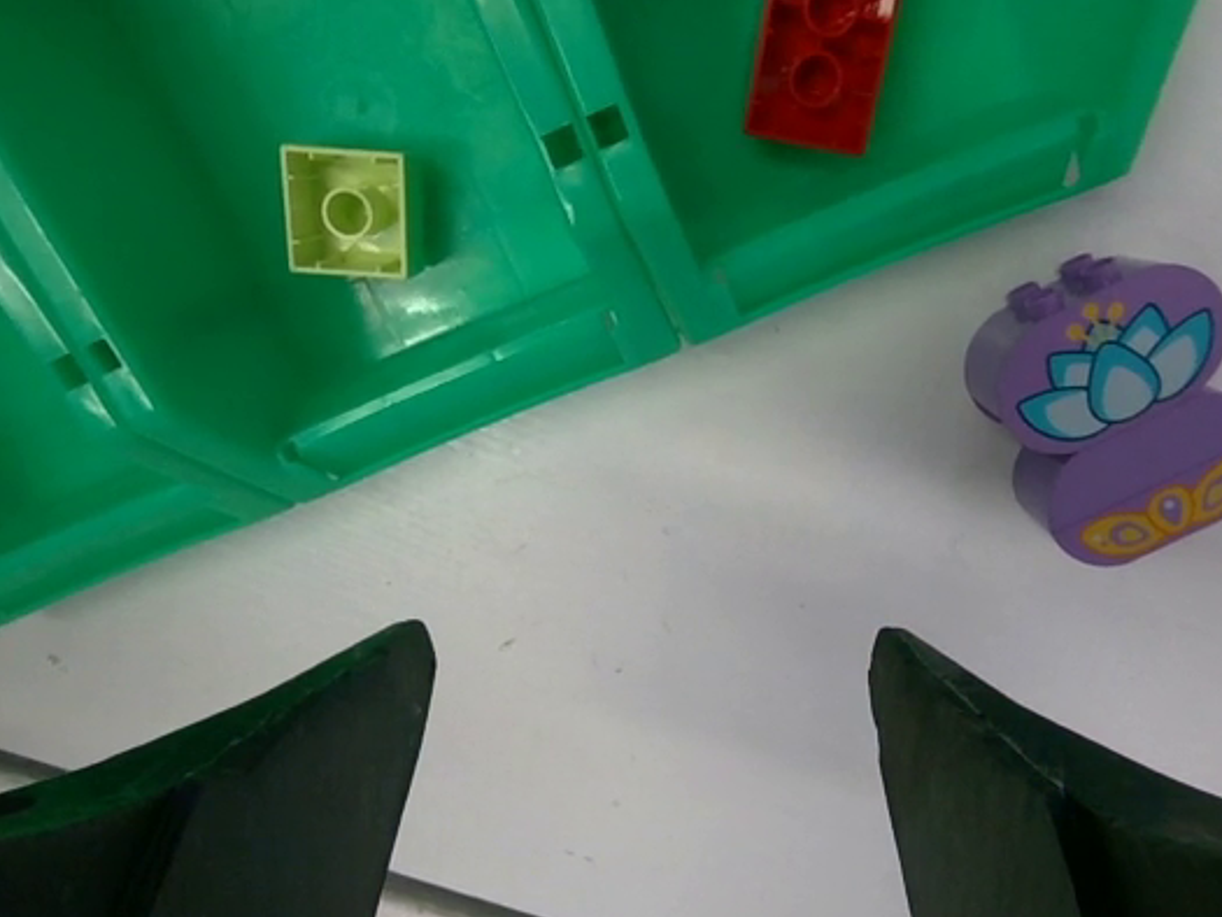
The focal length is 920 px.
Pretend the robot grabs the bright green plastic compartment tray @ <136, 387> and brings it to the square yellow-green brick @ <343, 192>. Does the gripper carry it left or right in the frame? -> right
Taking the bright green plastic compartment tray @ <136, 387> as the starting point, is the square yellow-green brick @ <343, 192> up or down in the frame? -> up
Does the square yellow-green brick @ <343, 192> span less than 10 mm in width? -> Nope
